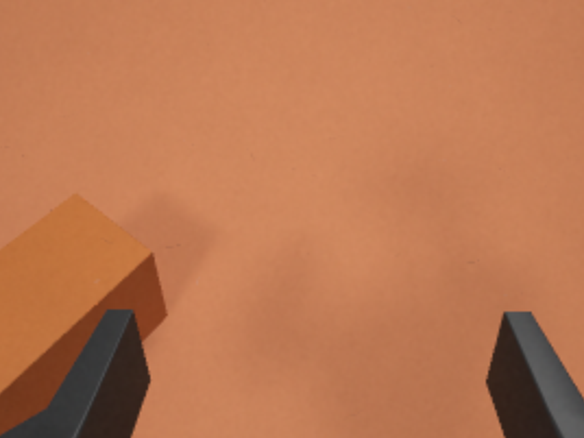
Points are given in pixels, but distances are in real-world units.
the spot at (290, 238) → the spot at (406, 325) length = 3.5 inches
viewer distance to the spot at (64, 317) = 8.2 inches
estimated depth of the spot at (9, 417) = 8.2 inches
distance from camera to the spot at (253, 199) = 13.4 inches
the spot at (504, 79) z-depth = 17.3 inches
